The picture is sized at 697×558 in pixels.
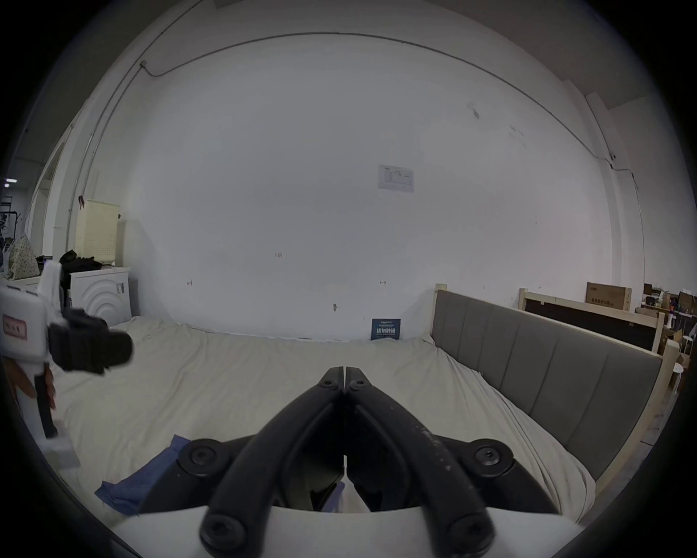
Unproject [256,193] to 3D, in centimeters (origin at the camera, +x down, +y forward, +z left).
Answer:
(-51.4, 108.5, 55.3)

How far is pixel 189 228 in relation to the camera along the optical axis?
1.067 metres

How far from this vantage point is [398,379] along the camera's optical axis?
2.256ft

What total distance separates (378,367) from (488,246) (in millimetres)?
1113

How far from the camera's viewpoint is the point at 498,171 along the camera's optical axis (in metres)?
1.174

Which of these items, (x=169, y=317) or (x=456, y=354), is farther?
(x=169, y=317)

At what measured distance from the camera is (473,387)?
55.3 centimetres

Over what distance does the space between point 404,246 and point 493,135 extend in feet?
4.384

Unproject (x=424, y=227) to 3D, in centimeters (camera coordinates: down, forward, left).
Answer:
(-31.6, 117.5, -46.3)

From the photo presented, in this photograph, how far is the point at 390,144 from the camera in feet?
3.667

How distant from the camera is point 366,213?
1.147m

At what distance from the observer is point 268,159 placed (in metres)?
1.070

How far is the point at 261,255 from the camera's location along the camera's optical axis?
1121 mm

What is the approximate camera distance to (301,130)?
1.068m

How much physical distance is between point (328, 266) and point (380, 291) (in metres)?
0.335

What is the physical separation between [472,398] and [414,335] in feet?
2.351

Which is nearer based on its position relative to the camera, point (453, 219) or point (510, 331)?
point (510, 331)

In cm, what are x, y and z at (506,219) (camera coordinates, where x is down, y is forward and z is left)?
(-44.7, 120.4, -117.8)

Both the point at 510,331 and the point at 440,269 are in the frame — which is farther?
the point at 440,269

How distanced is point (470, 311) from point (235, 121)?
5.936 ft

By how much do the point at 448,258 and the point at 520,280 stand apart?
2.408 ft

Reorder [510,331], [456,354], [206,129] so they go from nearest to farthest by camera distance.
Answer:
[510,331] < [456,354] < [206,129]

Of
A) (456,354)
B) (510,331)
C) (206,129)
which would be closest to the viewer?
(510,331)
